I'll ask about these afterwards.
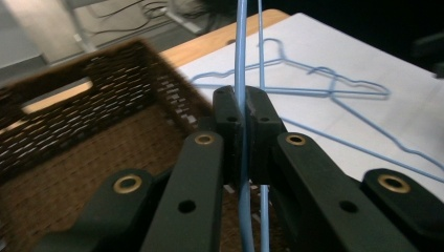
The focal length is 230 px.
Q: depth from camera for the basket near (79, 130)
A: 350 millimeters.
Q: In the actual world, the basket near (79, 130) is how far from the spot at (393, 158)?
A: 500 millimeters.
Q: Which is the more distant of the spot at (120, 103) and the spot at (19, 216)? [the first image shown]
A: The spot at (120, 103).
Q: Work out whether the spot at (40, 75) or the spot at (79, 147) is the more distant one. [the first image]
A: The spot at (79, 147).
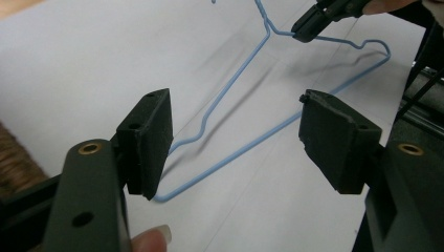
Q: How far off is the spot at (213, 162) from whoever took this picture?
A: 234 millimeters.
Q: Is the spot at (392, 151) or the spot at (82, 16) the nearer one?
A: The spot at (392, 151).
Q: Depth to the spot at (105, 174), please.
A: 64 millimeters.
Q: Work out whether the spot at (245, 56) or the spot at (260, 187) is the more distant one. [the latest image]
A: The spot at (245, 56).
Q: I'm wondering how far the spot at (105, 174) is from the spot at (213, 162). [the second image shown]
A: 173 millimeters.
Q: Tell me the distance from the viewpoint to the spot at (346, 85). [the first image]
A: 475 millimeters.
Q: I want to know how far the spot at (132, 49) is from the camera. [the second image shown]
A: 303 millimeters.
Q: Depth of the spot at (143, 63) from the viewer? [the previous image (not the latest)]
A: 356 millimeters.
